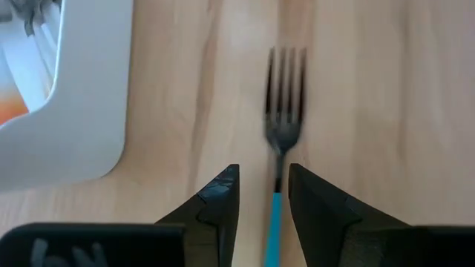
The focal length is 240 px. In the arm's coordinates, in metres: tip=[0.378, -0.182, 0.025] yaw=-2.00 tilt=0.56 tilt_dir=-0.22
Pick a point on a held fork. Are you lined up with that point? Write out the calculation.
Held fork: pixel (283, 111)
Going straight down, the gripper lands at: (264, 179)
Gap right in the picture ≈ 0.013 m
Gap up in the picture ≈ 0.040 m
Picture right, in the arm's axes = (cos(yaw), sin(yaw)) = (cos(-2.00), sin(-2.00)) = (-0.416, -0.909)
Picture up, in the arm's axes = (-sin(yaw), cos(yaw)) = (0.909, -0.416)
Move = gap right × picture right + gap up × picture up = 0.013 × (-0.416, -0.909) + 0.040 × (0.909, -0.416) = (0.031, -0.028) m
New position = tip + move = (0.378, -0.182) + (0.031, -0.028) = (0.409, -0.210) m
Distance to move = √(0.031² + (-0.028)²) = 0.042 m
Lined up (within 0.02 m)? 0.042 ≥ 0.02, so no
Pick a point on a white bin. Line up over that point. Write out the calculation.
White bin: pixel (89, 111)
Going straight down, the gripper lands at: (264, 179)
Gap right in the picture ≈ -0.095 m
Gap up in the picture ≈ 0.037 m
Picture right, in the arm's axes = (cos(yaw), sin(yaw)) = (cos(-2.00), sin(-2.00)) = (-0.416, -0.909)
Picture up, in the arm's axes = (-sin(yaw), cos(yaw)) = (0.909, -0.416)
Move = gap right × picture right + gap up × picture up = -0.095 × (-0.416, -0.909) + 0.037 × (0.909, -0.416) = (0.073, 0.071) m
New position = tip + move = (0.378, -0.182) + (0.073, 0.071) = (0.451, -0.111) m
Distance to move = √(0.073² + 0.071²) = 0.102 m
Already lined up (within 0.02 m)? 0.102 ≥ 0.02, so no
